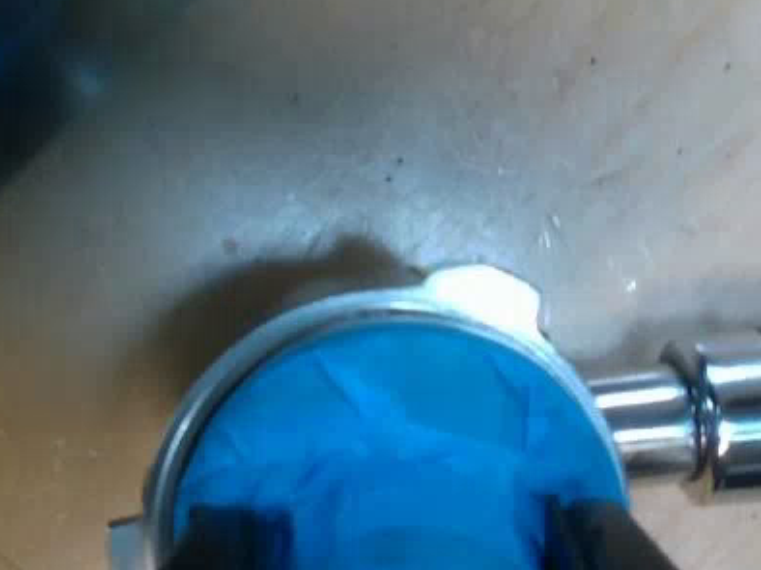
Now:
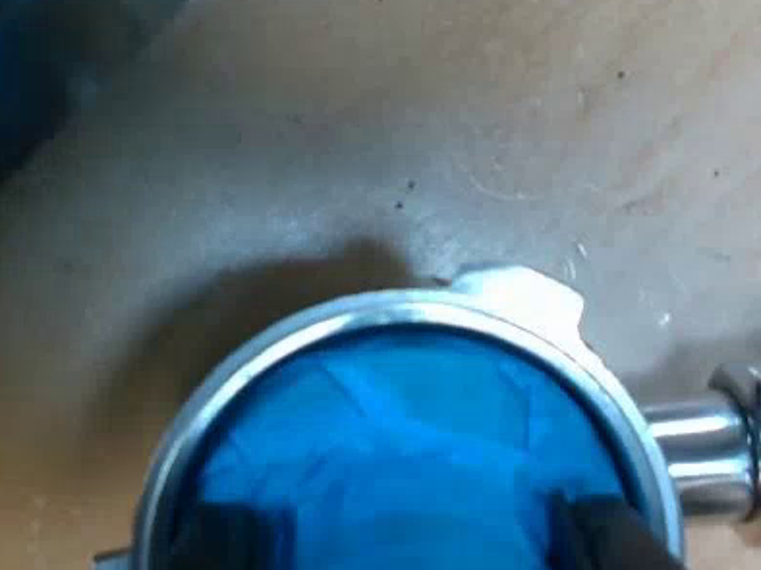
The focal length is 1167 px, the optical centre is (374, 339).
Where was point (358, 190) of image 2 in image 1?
[350, 165]
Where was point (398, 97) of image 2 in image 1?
[388, 80]
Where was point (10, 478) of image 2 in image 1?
[33, 423]
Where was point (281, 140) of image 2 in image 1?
[280, 118]
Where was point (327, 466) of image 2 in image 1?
moved
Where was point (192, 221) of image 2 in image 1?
[198, 192]
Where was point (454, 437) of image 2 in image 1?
moved
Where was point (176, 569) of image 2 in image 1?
on the gripper
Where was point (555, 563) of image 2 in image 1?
on the gripper
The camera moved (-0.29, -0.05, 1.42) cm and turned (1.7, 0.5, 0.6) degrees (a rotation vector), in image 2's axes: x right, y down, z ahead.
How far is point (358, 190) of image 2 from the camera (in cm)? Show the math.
Same point in image 1: (350, 165)
Lens distortion: small
Corrected for the turn = (350, 165) rotated by (-1.7, -0.5, -0.6) degrees = (338, 201)
Shift in x = 338 − 358 = -20 px
Pixels from centre = 338 − 374 = -36 px
Depth = (focal length × move right − pixels from centre × move ahead) ÷ shift = (1167 × (-0.29) − (-36) × 1.42) ÷ (-20) = (-338.43 − (-51.12)) ÷ (-20) = -287.31 ÷ (-20) = 14.4 cm
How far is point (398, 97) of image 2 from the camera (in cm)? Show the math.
Same point in image 1: (388, 80)
Lens distortion: small
Corrected for the turn = (388, 80) rotated by (-1.7, -0.5, -0.6) degrees = (375, 116)
Shift in x = 375 − 398 = -23 px
Pixels from centre = 375 − 374 = 1 px
Depth = (focal length × move right − pixels from centre × move ahead) ÷ shift = (1167 × (-0.29) − 1 × 1.42) ÷ (-23) = (-338.43 − 1.42) ÷ (-23) = -339.85 ÷ (-23) = 14.8 cm
